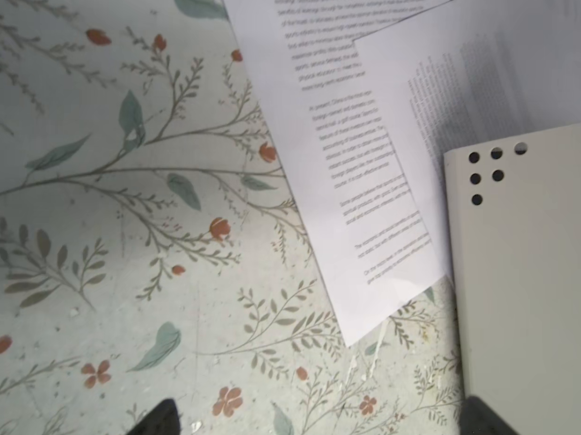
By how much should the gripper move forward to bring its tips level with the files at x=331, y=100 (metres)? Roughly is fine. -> 0.17
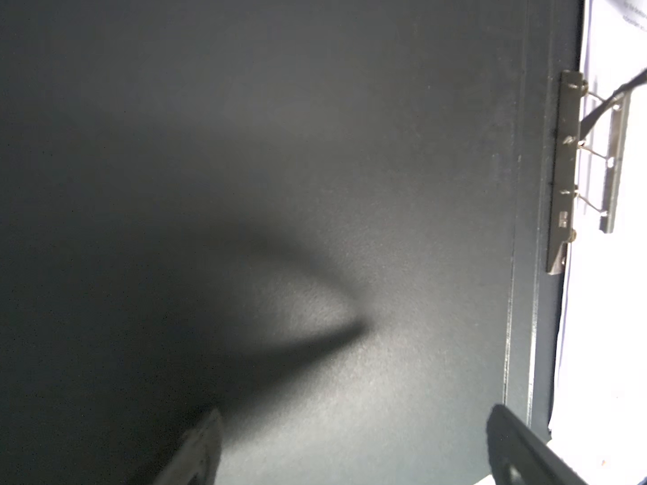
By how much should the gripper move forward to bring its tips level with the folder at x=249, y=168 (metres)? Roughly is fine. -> 0.03
